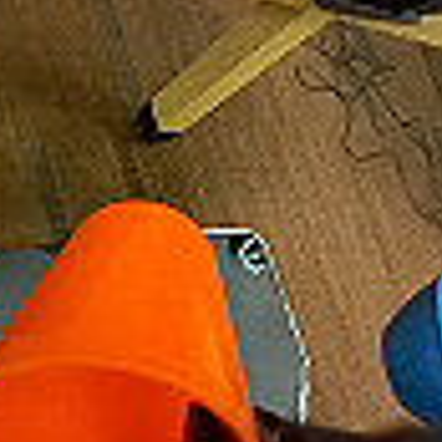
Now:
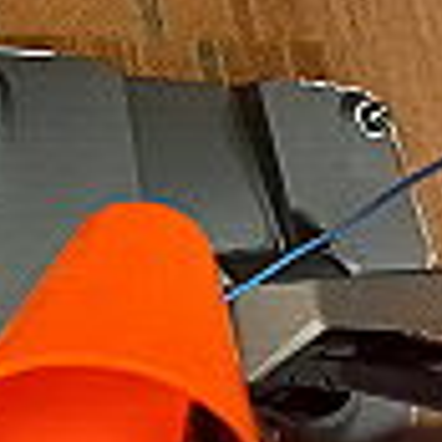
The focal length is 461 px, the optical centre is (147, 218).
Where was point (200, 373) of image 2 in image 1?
on the gripper
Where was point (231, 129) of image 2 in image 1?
hidden
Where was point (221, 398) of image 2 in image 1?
on the gripper
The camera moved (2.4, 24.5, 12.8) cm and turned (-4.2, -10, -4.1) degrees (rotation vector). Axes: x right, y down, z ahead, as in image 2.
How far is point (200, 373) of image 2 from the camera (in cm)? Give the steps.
Match in image 1: it moves with the camera, so can't triangulate
Depth: about 8.7 cm
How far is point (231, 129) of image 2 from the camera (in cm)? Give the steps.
Match in image 1: hidden, so can't triangulate
Depth: about 58.5 cm
